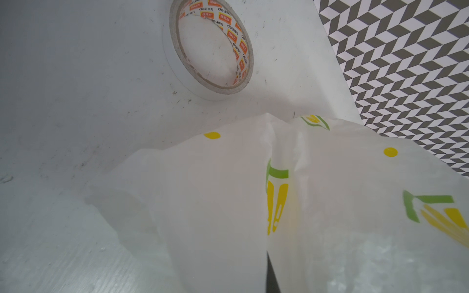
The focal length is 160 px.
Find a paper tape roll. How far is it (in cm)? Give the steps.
Position in the image: (215, 10)
Edge pixels: (164, 50), (252, 50)
Apparent span = 252 - 164 = 88 px
Actual span ≈ 9.6 cm
Depth = focal length · actual span / apparent span = 160 · 9.6 / 88 = 17.5 cm
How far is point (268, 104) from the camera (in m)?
0.252
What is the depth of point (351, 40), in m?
0.371
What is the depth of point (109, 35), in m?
0.134
